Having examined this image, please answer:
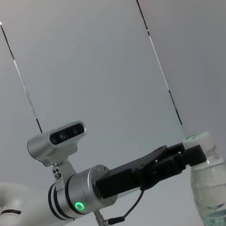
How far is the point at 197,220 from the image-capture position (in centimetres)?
60.3

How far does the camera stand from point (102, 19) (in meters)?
0.937

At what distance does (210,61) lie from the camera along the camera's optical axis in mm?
768

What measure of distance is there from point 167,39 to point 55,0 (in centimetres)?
33.1

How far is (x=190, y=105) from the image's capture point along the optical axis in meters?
0.908

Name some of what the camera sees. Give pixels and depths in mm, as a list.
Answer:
- bottle (219, 194): 352 mm

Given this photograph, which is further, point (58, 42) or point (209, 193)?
point (58, 42)

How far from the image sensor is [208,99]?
823 millimetres

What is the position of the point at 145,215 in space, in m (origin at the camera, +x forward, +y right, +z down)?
(0.721, 0.072, 0.226)

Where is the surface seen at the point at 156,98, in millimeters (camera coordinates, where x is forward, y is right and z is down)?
(968, 130, -43)

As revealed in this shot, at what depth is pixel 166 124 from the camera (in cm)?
97.4

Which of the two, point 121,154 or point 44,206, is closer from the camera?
point 44,206

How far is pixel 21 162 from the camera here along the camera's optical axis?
857mm

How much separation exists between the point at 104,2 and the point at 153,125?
1.263ft

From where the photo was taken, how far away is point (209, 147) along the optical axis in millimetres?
364

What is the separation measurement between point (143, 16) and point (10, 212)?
704 millimetres

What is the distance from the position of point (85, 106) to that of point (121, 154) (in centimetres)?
17.5

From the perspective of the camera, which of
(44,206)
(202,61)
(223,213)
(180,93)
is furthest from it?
(180,93)
